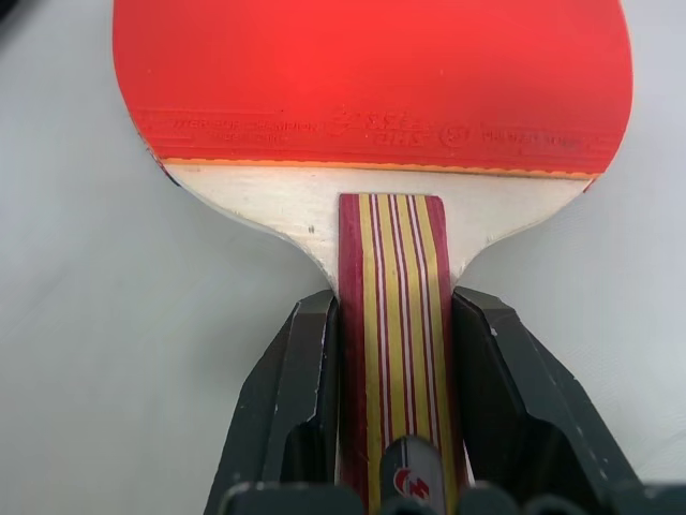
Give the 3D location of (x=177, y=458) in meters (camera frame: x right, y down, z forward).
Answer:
(-0.037, 0.046, 0.096)

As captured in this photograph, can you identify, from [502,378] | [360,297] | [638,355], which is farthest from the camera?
[638,355]

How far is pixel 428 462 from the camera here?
7.4 centimetres

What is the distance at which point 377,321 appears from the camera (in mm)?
83

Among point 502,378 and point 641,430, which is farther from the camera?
point 641,430

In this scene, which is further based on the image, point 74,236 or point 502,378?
point 74,236

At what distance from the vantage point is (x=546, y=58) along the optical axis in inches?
4.48

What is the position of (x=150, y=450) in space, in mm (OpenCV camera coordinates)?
(-43, 44, 96)

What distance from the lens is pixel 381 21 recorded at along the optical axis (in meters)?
0.112

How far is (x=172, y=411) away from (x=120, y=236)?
4.7 centimetres

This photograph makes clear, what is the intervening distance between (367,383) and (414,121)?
2.60 inches

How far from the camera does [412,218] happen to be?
9.7 centimetres

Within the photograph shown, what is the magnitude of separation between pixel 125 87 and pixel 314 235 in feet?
0.192

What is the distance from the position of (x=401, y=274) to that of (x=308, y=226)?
0.081ft

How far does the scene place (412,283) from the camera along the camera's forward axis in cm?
8.7

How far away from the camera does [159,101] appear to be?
10.1 cm

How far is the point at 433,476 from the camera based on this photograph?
73mm

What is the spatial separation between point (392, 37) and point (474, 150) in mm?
37

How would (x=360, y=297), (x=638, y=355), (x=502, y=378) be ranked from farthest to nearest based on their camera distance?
(x=638, y=355)
(x=360, y=297)
(x=502, y=378)

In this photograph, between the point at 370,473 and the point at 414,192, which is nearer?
the point at 370,473

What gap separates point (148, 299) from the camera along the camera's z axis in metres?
0.107

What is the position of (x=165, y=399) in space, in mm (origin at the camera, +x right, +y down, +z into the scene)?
(-41, 34, 100)

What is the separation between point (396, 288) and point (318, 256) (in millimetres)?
19
